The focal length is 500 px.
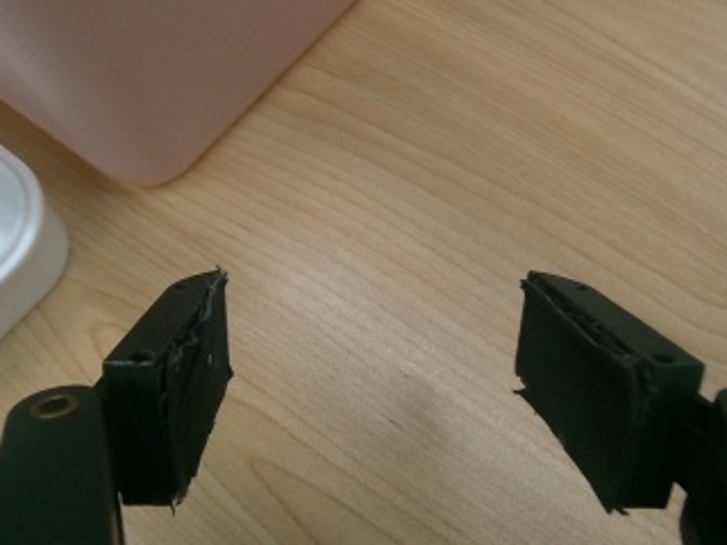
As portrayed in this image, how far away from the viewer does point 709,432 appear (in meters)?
0.067

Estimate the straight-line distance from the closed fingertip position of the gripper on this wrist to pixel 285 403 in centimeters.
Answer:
5.7

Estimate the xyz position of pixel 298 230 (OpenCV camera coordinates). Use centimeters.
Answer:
(-2.3, -1.5, 17.1)

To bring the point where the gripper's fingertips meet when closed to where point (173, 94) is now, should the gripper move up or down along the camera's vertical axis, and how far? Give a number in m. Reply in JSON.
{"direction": "up", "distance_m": 0.060}

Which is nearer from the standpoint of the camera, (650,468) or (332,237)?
(650,468)

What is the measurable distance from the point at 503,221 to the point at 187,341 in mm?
130

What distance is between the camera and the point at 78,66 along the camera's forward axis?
118 millimetres

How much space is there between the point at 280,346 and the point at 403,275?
1.84 inches

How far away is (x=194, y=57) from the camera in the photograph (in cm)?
14.4

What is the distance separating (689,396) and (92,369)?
15.4 cm

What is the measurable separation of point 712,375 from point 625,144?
0.087 metres

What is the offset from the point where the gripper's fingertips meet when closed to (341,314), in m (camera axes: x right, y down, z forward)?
(-0.009, 0.007, 0.049)

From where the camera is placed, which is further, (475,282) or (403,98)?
(403,98)

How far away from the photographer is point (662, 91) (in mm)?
202

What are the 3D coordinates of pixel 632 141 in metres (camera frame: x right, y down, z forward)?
(0.101, -0.049, 0.192)

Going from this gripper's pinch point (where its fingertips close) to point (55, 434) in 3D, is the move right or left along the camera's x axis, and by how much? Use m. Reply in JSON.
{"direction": "left", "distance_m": 0.039}

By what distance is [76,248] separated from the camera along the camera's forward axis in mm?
165

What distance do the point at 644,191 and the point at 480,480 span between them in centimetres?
11.8

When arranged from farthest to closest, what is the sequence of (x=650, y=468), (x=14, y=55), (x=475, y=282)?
(x=475, y=282) > (x=14, y=55) > (x=650, y=468)

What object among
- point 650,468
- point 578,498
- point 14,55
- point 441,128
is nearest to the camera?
point 650,468

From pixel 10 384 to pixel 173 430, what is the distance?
0.382 feet

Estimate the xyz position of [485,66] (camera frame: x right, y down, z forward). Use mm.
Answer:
(49, -83, 202)

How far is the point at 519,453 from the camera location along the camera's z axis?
0.490 feet

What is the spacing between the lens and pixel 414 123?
19.0cm

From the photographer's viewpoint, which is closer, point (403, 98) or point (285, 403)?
point (285, 403)

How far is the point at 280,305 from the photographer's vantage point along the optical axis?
0.161 meters

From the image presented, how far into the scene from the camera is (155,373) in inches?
2.53
